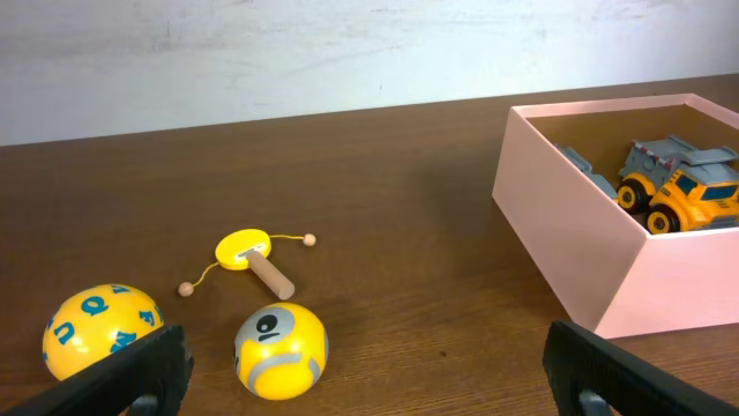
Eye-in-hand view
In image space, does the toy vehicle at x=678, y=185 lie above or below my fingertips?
above
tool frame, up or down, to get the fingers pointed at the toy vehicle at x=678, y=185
down
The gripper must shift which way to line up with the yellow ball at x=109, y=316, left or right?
left
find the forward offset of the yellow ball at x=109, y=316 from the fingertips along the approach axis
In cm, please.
10.1 centimetres
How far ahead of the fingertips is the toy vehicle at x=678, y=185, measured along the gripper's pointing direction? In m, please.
0.231 metres
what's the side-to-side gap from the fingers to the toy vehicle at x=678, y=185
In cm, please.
right: 26.9 centimetres
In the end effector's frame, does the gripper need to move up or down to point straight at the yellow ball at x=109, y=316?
down
